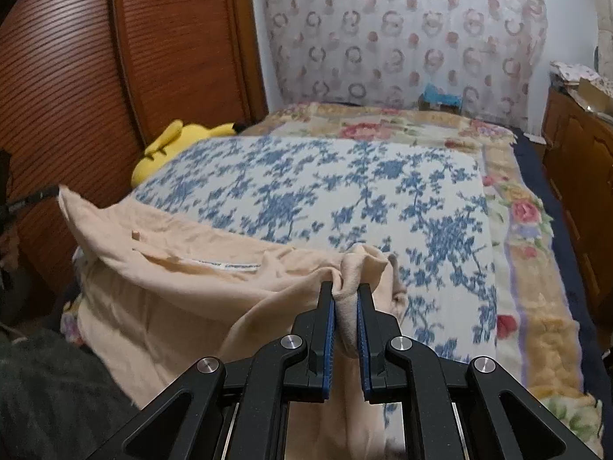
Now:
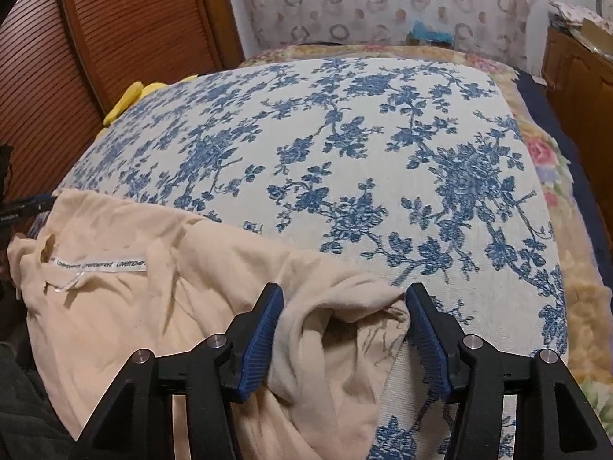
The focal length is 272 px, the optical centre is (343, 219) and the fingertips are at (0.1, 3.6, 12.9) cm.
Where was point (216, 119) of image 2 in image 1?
[280, 182]
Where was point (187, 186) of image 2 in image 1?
[268, 230]
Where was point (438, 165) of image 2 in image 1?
[428, 230]
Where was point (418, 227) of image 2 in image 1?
[414, 264]
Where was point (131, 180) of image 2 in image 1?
[214, 218]
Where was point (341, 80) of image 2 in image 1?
[369, 163]
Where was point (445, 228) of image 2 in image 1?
[428, 264]
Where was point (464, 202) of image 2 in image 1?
[441, 251]
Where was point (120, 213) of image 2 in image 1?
[220, 236]
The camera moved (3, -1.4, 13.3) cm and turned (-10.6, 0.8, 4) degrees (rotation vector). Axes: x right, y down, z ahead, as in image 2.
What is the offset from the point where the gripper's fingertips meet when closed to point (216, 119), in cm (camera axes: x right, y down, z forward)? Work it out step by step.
Match in image 1: (280, 182)
Lens distortion: too large to triangulate
Estimated depth ≈ 26.8 cm
Right of the camera ≈ -14.2 cm
Down from the camera ≈ -11.2 cm
From the fingertips = (right, down, depth) - fingertips = (-14.2, -11.2, 26.8) - (0.1, 3.6, 12.9) = (-14.3, -14.8, 13.9) cm
Between the fingers? no
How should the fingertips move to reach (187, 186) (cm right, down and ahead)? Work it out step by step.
Match in image 1: (268, 230)
Lens distortion: too large to triangulate
Estimated depth ≈ 19.8 cm
Right of the camera ≈ -12.9 cm
Down from the camera ≈ -2.7 cm
From the fingertips = (right, down, depth) - fingertips = (-12.9, -2.7, 19.8) - (0.1, 3.6, 12.9) = (-13.0, -6.3, 6.9) cm
Between the fingers? no
